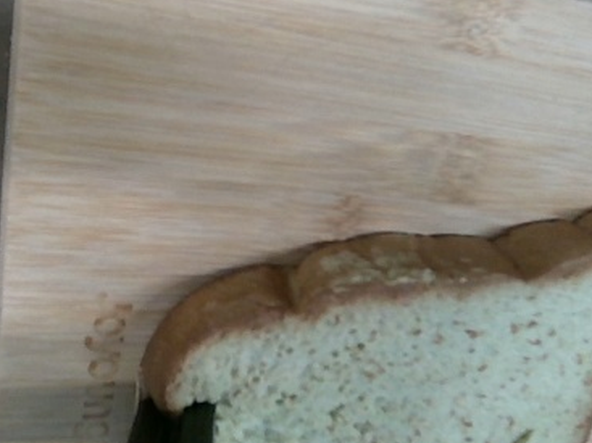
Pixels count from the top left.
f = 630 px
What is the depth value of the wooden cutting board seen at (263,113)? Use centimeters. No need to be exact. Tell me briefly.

From the lens, the wooden cutting board seen at (263,113) is about 14 cm away.

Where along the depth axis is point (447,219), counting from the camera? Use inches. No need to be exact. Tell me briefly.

From the lens, point (447,219) is about 7 in away.

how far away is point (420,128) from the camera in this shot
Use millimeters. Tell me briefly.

The camera is separated from point (420,128) by 154 mm.

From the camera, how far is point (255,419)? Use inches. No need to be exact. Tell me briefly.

The z-distance from the camera to point (255,419) is 6 in.

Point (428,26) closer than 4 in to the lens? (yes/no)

No.

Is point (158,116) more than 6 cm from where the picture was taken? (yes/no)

Yes.

